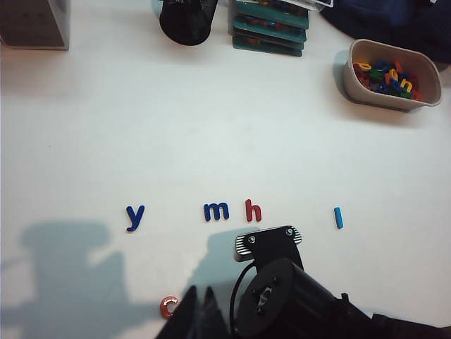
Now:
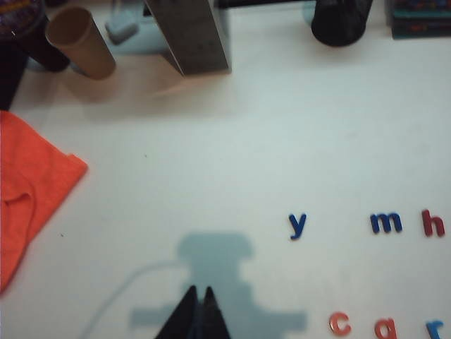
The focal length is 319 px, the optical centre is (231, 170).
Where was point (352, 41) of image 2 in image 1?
[197, 42]
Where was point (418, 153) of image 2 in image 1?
[245, 151]
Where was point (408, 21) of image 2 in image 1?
[244, 33]
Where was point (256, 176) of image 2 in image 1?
[93, 166]
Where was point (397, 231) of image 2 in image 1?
[225, 218]
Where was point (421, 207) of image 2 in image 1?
[245, 197]
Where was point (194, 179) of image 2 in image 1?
[14, 167]
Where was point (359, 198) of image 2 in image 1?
[195, 189]
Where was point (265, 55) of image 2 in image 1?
[109, 38]
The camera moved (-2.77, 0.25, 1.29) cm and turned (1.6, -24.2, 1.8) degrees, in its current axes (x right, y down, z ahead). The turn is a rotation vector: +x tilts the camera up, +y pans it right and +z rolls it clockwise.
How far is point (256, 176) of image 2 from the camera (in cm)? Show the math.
Match in image 1: (93, 166)
Lens distortion: small
Corrected for the turn = (93, 166) rotated by (-1.6, 24.2, -1.8) degrees = (236, 177)
Shift in x = 236 - 256 = -20 px
Pixels from centre = 236 - 231 = 5 px
Depth = (focal length * move right - pixels from centre * move ahead) / shift = (319 * (-2.77) - 5 * 1.29) / (-20) = (-883.63 - 6.45) / (-20) = -890.08 / (-20) = 44.5 cm
